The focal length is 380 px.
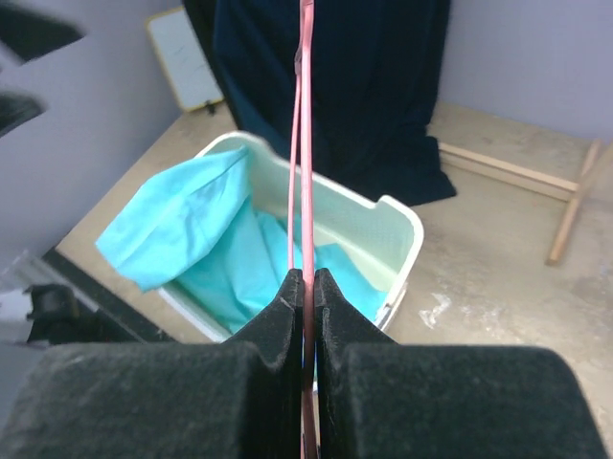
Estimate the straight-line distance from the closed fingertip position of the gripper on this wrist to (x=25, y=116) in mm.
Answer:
253

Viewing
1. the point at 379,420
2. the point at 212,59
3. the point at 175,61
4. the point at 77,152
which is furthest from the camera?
the point at 175,61

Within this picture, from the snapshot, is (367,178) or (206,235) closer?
(206,235)

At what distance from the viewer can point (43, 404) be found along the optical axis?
0.031 meters

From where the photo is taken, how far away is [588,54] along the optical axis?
59.0cm

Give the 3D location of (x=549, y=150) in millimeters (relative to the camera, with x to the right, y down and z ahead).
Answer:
(447, -159, 702)

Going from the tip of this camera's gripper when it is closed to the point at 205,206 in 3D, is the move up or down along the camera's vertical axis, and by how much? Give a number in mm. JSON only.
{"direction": "up", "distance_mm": 58}

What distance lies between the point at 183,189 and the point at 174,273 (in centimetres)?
13.5

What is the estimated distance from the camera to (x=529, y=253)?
613 millimetres

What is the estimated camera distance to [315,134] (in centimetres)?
60.7

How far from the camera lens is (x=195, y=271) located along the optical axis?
568 millimetres

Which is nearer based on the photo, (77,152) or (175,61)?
(77,152)

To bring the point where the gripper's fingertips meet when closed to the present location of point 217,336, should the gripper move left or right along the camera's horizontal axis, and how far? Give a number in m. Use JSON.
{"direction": "left", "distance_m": 0.112}

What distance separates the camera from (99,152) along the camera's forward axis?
2.755 ft

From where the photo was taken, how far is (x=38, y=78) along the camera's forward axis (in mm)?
694

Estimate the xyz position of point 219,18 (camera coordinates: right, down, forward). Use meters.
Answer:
(-0.101, -0.235, 0.404)

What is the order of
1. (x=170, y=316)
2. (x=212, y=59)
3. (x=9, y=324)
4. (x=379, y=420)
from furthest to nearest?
(x=170, y=316) → (x=9, y=324) → (x=212, y=59) → (x=379, y=420)

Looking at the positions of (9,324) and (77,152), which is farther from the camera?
(77,152)

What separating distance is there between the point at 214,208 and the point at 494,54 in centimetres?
57.0

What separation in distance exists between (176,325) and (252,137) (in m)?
0.361

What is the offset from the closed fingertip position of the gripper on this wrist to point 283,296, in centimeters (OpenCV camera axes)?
(-0.7, 0.2, -4.1)

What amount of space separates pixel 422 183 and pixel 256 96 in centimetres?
36.1

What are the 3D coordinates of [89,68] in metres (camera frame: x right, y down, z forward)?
(-0.456, -0.340, 0.758)

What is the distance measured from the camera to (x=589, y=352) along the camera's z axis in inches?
20.81

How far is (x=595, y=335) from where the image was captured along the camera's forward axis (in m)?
0.538

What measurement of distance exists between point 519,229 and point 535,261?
6.3cm

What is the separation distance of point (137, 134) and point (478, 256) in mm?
800
